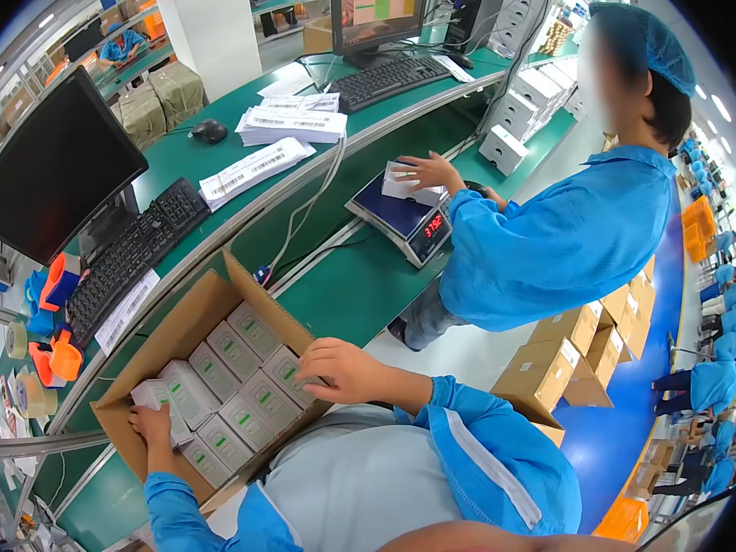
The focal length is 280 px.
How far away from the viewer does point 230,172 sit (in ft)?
1.587

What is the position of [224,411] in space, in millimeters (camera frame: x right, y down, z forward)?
(-348, 331, 570)

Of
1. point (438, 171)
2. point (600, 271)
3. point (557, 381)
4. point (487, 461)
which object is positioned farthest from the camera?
point (557, 381)

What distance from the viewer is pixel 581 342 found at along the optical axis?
1146mm

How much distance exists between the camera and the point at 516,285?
56.3cm

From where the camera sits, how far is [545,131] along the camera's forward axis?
1226mm

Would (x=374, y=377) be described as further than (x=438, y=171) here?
No

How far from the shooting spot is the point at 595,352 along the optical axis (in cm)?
114.1

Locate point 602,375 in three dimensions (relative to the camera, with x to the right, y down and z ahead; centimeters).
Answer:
(133.3, 52.0, 109.8)

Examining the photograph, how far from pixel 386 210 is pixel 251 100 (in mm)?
511

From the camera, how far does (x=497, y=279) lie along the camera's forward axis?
0.607 metres

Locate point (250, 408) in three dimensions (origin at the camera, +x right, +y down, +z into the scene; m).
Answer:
(-0.279, 0.316, 0.580)

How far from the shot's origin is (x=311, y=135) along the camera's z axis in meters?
0.532

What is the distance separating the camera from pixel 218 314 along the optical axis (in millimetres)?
659

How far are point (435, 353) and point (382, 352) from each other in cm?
44.0

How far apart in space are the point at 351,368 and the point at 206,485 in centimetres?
47.1

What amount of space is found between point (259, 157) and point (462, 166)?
2.780 ft

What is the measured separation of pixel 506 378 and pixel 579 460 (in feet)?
3.666

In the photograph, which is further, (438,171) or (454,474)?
(438,171)

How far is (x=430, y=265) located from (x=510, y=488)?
77.9 centimetres

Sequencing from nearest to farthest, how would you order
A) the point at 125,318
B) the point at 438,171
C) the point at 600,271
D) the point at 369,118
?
the point at 600,271, the point at 125,318, the point at 369,118, the point at 438,171

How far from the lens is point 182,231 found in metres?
0.441

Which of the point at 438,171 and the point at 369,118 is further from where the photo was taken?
the point at 438,171
